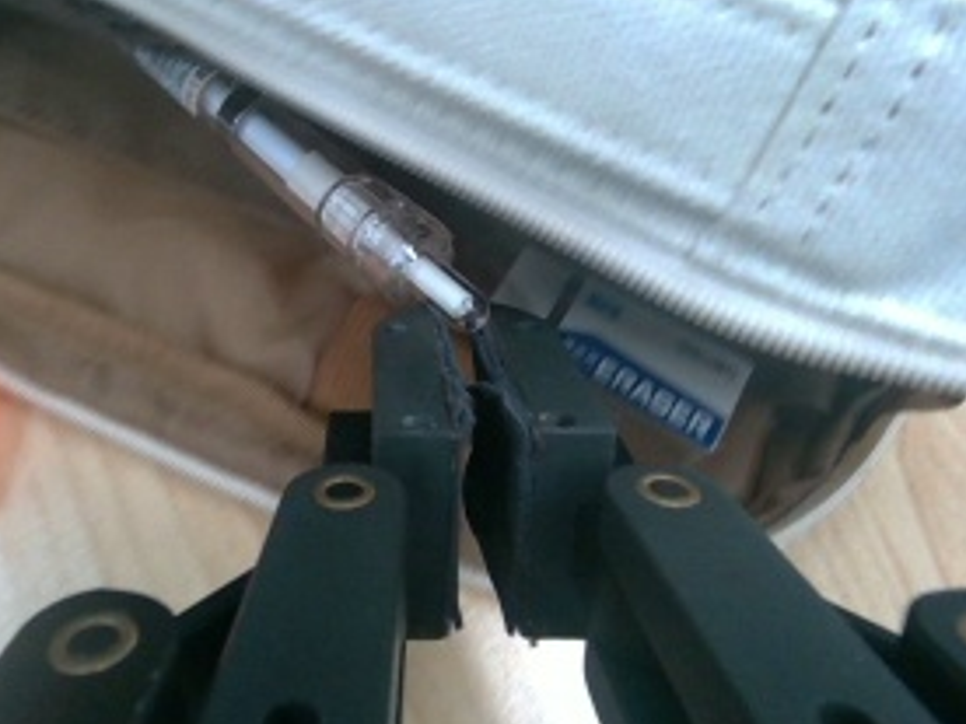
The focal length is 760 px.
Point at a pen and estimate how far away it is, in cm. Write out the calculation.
Position in the image: (369, 218)
Opposite edges: (177, 50), (484, 321)
Apparent size = √((484 − 177)² + (321 − 50)²) = 409 px
Physical size ≈ 5.4 cm
Distance = focal length × physical size / apparent size = 760 × 5.4 / 409 = 10.0 cm
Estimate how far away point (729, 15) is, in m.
0.07
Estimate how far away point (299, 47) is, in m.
0.09
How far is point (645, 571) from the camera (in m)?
0.06
